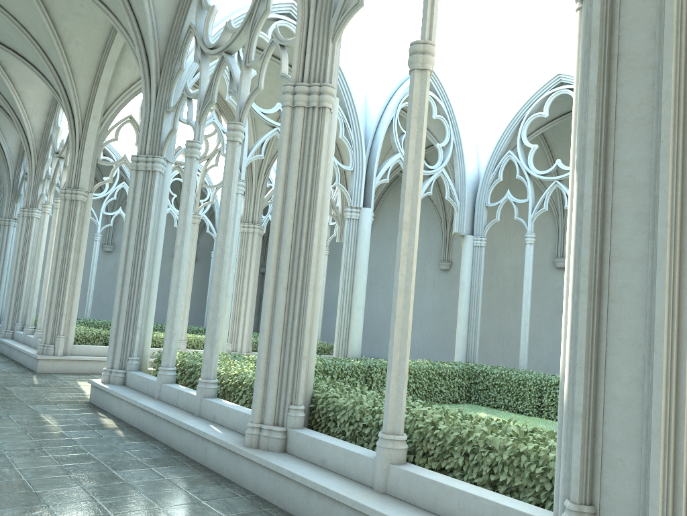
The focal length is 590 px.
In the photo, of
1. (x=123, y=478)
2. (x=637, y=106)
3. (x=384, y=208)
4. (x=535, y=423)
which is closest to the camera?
(x=637, y=106)

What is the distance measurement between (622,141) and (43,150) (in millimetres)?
17196

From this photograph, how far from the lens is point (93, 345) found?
46.6 feet

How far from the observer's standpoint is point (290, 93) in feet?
20.3

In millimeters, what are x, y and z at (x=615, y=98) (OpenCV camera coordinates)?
(1551, -908, 3391)

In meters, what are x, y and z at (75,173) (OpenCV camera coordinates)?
(-6.07, -1.92, 13.48)

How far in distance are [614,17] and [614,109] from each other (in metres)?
0.56

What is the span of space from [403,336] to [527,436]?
1.21m

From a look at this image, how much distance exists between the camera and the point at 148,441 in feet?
23.8

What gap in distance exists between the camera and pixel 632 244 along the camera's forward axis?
3209 mm

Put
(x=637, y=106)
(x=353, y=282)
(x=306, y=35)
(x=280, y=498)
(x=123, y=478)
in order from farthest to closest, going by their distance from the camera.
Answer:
1. (x=353, y=282)
2. (x=306, y=35)
3. (x=123, y=478)
4. (x=280, y=498)
5. (x=637, y=106)

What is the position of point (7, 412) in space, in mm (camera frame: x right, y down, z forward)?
(-4671, 2138, 8260)

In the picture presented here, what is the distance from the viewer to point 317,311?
20.5 ft

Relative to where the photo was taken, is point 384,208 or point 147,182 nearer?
point 147,182

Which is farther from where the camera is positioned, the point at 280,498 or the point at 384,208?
the point at 384,208

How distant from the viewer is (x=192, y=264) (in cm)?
1524

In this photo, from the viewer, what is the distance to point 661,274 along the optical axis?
2.99 metres

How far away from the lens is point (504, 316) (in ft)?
62.7

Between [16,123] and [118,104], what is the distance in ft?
17.3

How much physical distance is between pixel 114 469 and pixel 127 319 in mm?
3982

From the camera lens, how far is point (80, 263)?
1350 cm

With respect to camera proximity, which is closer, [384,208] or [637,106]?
[637,106]

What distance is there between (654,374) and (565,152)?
15392 millimetres
